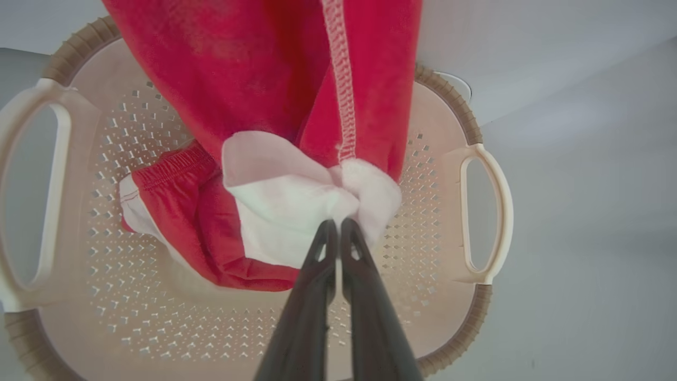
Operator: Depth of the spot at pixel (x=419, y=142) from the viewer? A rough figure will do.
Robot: 21 cm
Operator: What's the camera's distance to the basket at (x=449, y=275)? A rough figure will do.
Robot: 18 cm
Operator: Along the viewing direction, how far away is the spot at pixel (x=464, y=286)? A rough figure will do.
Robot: 17 cm
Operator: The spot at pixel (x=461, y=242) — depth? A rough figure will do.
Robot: 18 cm
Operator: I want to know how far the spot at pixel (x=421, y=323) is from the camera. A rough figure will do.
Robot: 18 cm
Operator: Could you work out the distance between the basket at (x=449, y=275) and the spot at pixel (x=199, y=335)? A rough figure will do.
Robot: 18 cm
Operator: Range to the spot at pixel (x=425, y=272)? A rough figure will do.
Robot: 20 cm
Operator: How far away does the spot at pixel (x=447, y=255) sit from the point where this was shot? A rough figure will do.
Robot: 19 cm
